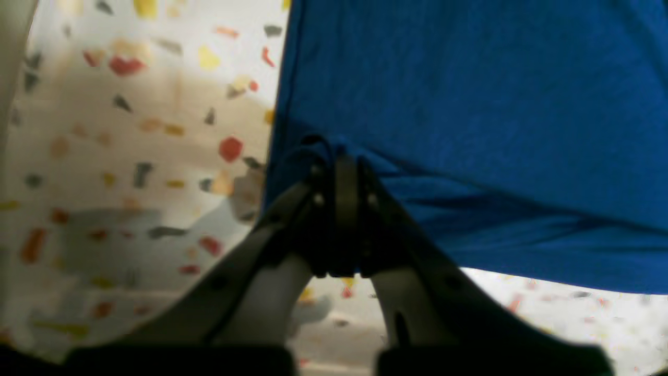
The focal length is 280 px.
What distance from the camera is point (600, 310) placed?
24.0 cm

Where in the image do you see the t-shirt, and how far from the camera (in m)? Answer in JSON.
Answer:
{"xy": [470, 104], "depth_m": 0.194}

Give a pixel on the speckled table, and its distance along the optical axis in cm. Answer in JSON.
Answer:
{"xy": [130, 157], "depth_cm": 15.5}

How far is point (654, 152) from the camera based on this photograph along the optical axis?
9.00 inches

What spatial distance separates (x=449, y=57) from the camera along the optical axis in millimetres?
188

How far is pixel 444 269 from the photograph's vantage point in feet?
0.22

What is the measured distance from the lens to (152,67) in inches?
6.02

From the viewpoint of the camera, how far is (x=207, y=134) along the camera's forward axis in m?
0.16

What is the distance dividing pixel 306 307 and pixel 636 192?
0.914ft

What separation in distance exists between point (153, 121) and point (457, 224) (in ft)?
0.66

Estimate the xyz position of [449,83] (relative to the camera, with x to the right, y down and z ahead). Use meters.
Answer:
(0.073, -0.072, 0.190)

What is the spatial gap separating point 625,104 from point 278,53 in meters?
0.27

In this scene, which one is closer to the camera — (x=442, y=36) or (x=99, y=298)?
(x=99, y=298)

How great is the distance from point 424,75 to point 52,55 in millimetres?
203

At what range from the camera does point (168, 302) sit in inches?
6.45

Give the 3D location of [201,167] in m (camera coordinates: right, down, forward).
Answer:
(-0.081, -0.013, 0.165)

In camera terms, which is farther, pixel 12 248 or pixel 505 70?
pixel 505 70

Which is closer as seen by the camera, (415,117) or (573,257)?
(415,117)

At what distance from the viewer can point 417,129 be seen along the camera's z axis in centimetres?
18.8
